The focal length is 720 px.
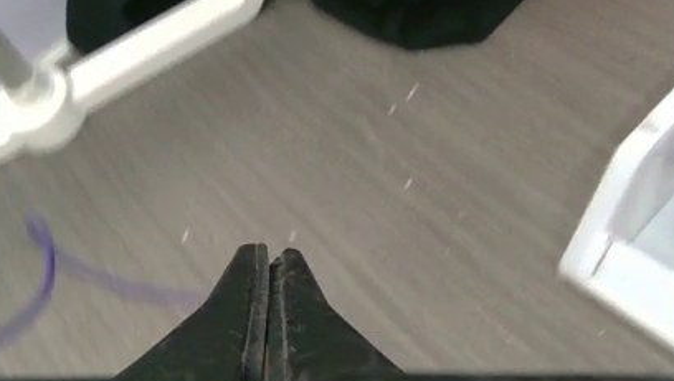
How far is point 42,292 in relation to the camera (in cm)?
43.8

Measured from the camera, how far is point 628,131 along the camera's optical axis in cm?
39.9

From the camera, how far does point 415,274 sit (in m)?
0.384

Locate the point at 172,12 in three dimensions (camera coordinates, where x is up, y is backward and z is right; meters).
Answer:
(0.133, -0.523, -0.123)

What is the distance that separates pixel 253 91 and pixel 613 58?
0.225 meters

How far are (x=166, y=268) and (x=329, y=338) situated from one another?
0.348 meters

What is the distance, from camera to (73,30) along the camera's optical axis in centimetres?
54.9

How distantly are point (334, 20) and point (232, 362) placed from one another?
0.437 m

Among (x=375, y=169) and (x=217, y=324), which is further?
(x=375, y=169)

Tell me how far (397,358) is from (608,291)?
0.345ft

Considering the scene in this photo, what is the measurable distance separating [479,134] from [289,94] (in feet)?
0.425

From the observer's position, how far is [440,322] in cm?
36.7

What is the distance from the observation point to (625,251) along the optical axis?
31.6 centimetres

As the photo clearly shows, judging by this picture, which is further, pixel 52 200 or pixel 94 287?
pixel 52 200

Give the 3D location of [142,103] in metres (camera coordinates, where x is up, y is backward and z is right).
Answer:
(0.063, -0.505, -0.140)

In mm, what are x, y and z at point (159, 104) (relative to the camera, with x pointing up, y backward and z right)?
(61, -500, -127)

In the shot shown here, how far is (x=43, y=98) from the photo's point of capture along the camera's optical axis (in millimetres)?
488

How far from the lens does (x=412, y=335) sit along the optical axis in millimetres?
367

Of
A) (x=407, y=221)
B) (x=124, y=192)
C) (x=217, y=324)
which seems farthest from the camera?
(x=124, y=192)

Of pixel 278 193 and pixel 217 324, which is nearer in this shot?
pixel 217 324

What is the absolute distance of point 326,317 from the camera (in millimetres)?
103

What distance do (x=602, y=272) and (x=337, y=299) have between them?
0.441ft

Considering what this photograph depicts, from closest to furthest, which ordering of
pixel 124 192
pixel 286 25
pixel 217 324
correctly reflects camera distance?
pixel 217 324 → pixel 124 192 → pixel 286 25
